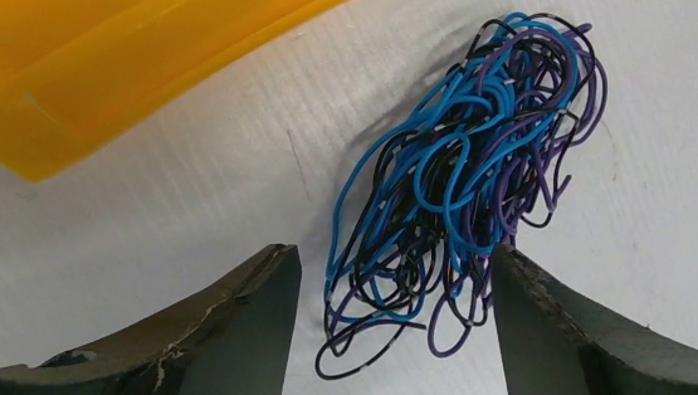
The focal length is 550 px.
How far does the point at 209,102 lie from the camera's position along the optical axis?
171mm

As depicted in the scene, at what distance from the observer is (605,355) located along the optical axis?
0.237ft

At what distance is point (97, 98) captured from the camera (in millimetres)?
130

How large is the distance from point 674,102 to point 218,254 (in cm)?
19.3

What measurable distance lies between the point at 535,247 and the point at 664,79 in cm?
9.1

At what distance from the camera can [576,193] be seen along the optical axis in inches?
8.30

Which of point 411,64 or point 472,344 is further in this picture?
point 472,344

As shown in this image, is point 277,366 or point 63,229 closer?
point 277,366

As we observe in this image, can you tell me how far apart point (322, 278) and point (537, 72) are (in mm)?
101

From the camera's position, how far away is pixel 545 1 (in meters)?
0.197

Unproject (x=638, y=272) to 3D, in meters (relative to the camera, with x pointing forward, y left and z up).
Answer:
(0.224, -0.125, -0.032)

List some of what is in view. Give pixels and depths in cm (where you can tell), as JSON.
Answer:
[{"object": "cables", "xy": [463, 186]}, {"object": "glossy yellow plastic bin", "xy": [172, 23], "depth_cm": 12.7}]

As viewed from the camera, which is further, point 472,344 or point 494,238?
point 472,344

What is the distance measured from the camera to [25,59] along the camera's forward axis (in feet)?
0.511

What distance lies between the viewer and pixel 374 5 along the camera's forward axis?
0.180 metres

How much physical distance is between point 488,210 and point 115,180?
113 mm

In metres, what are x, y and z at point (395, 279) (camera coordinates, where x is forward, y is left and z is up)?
(0.184, -0.016, -0.028)

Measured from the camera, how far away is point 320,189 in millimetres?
183
